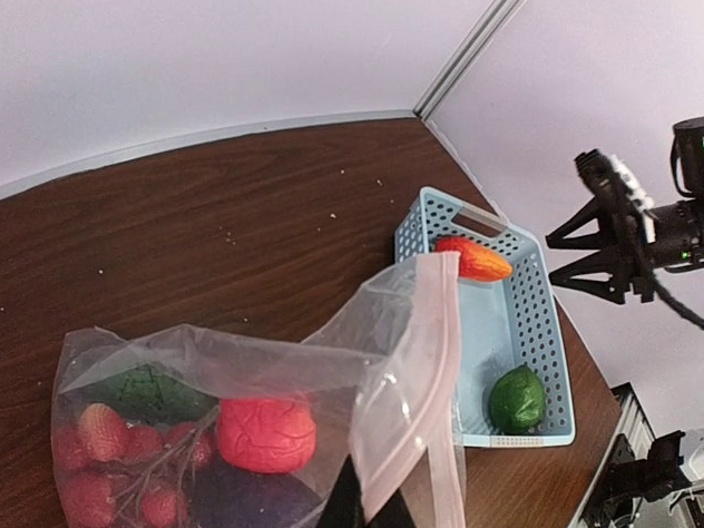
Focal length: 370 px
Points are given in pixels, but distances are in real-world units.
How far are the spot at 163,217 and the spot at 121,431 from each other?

About 232mm.

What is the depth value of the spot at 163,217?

It's roughly 367mm from the lens.

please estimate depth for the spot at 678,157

231mm, roughly.

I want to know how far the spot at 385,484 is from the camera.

The depth is 70mm.

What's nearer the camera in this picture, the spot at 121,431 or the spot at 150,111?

Closer: the spot at 121,431

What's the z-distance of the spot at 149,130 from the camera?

Somewhere near 405mm.

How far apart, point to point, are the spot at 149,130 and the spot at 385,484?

It comes to 475mm.

